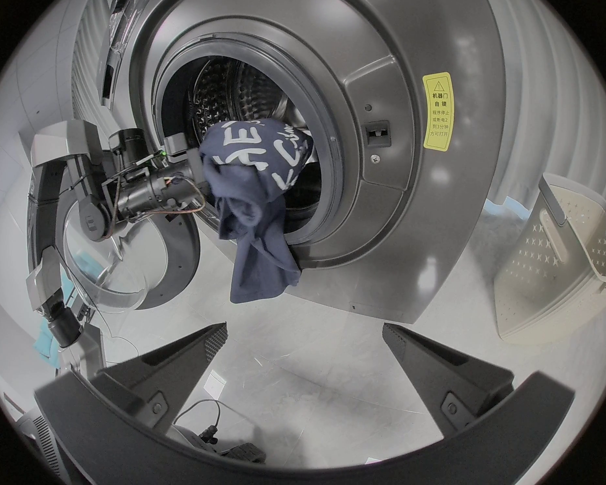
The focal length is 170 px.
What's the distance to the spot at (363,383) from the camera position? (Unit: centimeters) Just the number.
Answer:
33.3
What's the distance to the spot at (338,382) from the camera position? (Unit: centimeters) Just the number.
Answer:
35.3
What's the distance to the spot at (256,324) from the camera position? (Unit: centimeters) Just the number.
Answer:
54.5
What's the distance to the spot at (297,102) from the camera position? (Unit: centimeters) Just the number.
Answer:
11.1
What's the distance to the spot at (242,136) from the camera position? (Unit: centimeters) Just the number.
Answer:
16.4
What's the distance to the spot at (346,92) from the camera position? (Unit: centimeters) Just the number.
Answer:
9.7
